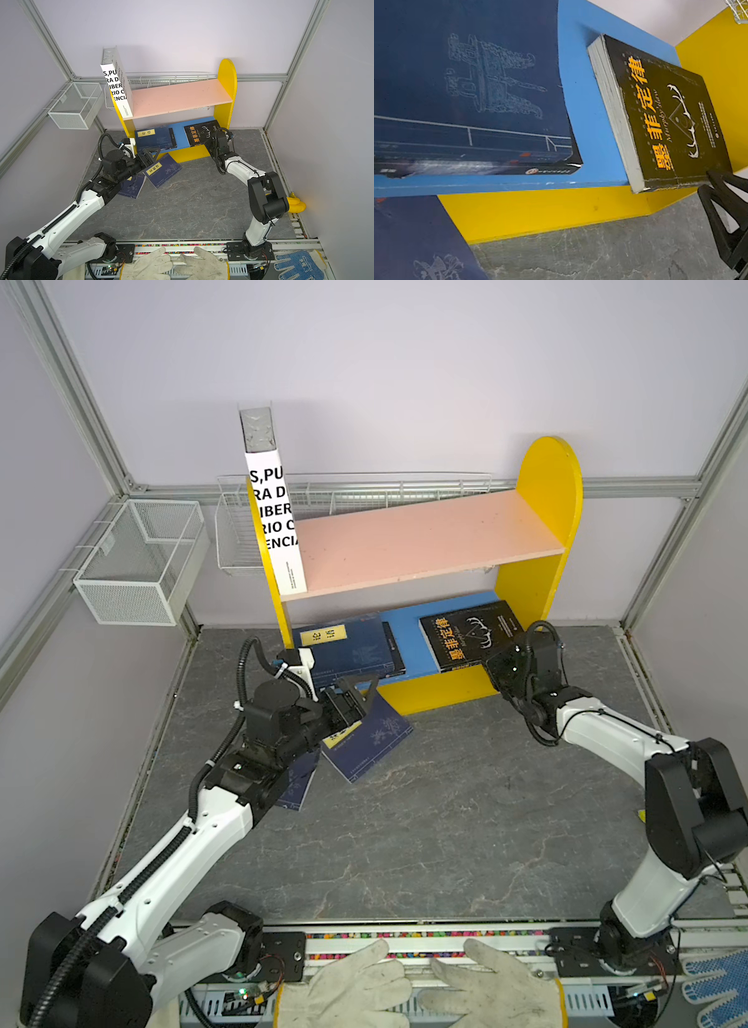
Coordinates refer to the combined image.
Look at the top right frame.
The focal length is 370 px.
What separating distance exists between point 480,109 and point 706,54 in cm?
38.5

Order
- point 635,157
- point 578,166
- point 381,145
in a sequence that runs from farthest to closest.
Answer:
point 635,157 > point 578,166 > point 381,145

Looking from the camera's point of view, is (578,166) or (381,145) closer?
(381,145)

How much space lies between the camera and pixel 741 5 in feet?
1.233

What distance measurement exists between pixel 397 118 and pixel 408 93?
0.042 feet

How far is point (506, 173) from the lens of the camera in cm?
24.8

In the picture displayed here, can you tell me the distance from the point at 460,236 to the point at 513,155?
0.155 metres

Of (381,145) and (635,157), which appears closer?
(381,145)

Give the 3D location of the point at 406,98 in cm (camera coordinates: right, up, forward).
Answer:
(-6.5, 1.7, 18.9)

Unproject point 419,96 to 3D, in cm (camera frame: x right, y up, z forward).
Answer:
(-6.1, 1.8, 19.4)

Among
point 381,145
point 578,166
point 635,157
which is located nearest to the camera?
point 381,145

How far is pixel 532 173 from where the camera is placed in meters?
0.262

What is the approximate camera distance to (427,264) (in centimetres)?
32.4

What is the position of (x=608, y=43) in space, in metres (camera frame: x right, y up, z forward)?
(0.048, 0.086, 0.357)

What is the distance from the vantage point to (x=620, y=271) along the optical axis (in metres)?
0.473

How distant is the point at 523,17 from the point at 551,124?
0.210ft

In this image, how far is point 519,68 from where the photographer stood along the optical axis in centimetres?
23.7

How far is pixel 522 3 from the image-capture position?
0.247 metres

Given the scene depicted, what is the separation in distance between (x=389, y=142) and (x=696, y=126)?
0.328 m

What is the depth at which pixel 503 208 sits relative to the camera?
0.399 meters

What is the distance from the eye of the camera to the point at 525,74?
240mm

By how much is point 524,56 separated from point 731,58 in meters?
0.337

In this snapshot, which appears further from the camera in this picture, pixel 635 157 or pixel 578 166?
pixel 635 157
